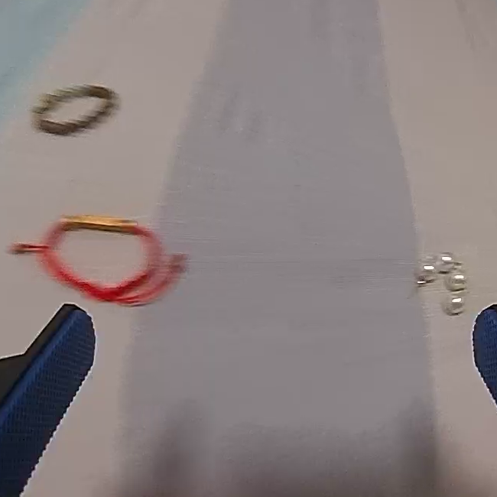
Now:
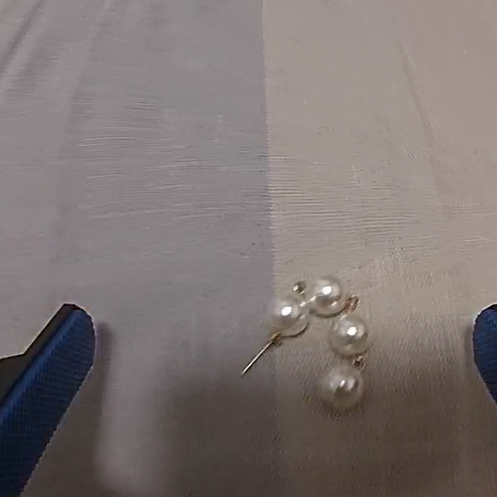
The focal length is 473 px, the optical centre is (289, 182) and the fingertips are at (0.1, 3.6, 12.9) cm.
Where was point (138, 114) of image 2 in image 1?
[333, 166]
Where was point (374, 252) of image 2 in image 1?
[467, 244]
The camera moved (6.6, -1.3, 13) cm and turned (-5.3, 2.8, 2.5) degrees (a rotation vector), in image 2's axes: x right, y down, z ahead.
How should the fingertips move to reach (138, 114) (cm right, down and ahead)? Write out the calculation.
Same point in image 1: (333, 166)
Lens distortion: small
Without the rotation = (333, 166) rotated by (5.3, -2.8, -2.5) degrees = (308, 121)
Parallax in x = 308 - 138 = 170 px
Pixels from centre = 308 - 289 = 19 px
Depth = (focal length * move right - pixels from centre * move ahead) / parallax = (473 * 6.6 - 19 * 13) / 170 = (3121.8 - 247) / 170 = 2874.8 / 170 = 16.9 cm
Right of the camera: about -5.6 cm
Down from the camera: about -2.5 cm
Offset = (right, down, depth) - fingertips = (-5.6, -2.5, 16.9) - (0.1, 3.6, 12.9) = (-5.7, -6.1, 4.0) cm
Would the fingertips close on that exact spot? no
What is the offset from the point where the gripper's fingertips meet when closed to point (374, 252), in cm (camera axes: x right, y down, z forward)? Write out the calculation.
Same point in image 1: (467, 244)
Lens distortion: too large to triangulate
Depth by eye: about 13.5 cm
Right of the camera = (x - centre x) * depth / focal length = (374 - 289) * 13.5 / 473 = 2.4 cm
Down from the camera = (y - centre y) * depth / focal length = (252 - 182) * 13.5 / 473 = 2.0 cm
Offset = (right, down, depth) - fingertips = (2.4, 2.0, 13.5) - (0.1, 3.6, 12.9) = (2.3, -1.6, 0.6) cm
Would the fingertips close on that exact spot? maybe
